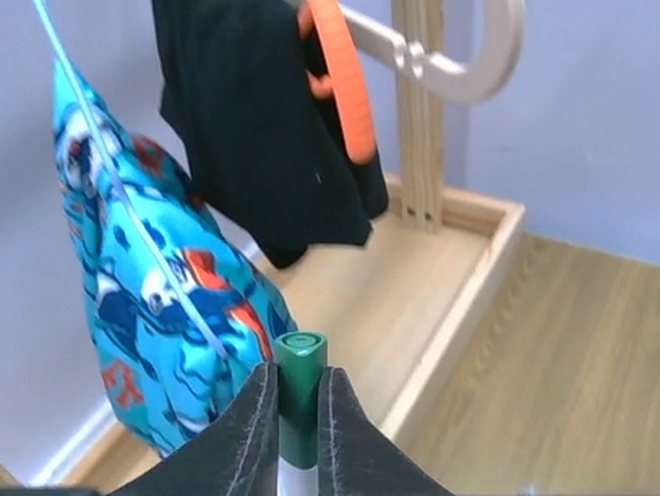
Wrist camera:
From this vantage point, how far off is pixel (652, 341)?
61.4 centimeters
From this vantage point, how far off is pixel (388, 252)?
75.5 centimeters
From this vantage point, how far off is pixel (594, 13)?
61.7 centimeters
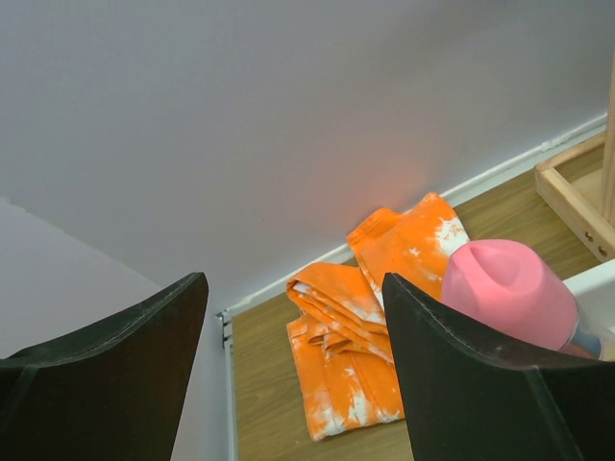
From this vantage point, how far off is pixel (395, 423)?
43.8 centimeters
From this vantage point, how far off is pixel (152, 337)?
9.8 centimeters
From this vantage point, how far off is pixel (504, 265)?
14.0 centimeters
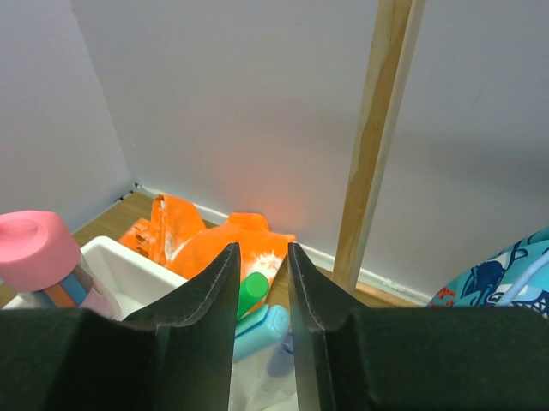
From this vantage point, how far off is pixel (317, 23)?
41.1 centimeters
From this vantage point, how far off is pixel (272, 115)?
51.9 centimeters
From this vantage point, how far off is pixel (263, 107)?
51.9 centimeters
